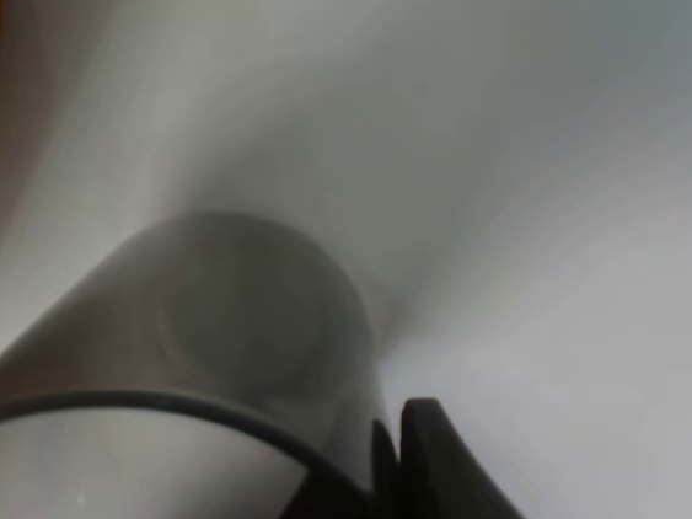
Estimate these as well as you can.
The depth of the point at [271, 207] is 17.7 cm.
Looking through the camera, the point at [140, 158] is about 17.8 cm away.
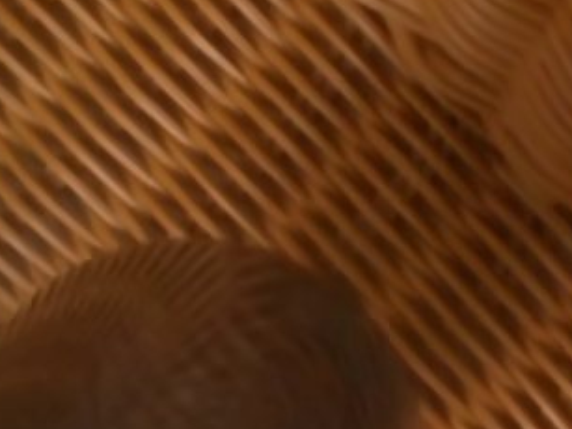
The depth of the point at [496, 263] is 20.7 cm.
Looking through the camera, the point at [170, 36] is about 21.8 cm away.
